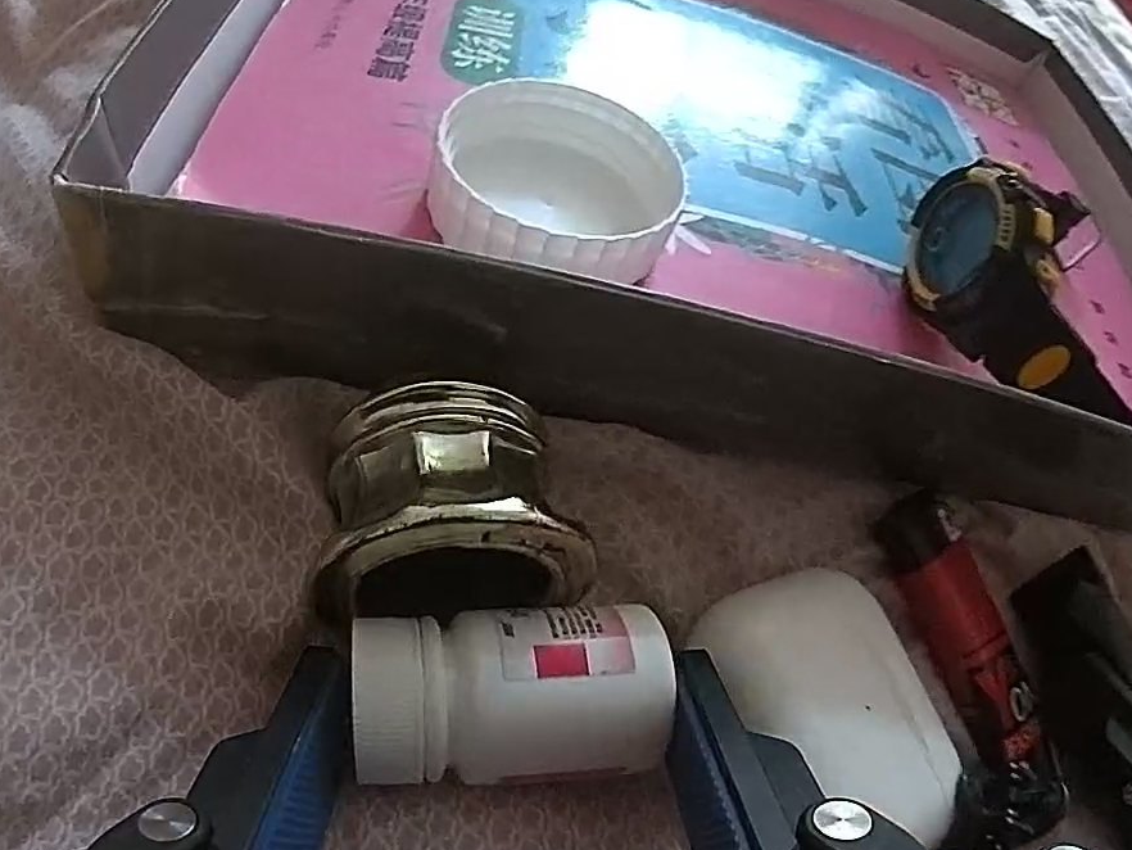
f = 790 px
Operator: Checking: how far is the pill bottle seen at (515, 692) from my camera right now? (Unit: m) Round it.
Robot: Roughly 0.10 metres.
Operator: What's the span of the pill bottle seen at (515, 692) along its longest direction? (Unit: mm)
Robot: Roughly 44 millimetres.
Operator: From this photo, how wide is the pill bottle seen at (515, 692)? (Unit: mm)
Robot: Roughly 25 millimetres.
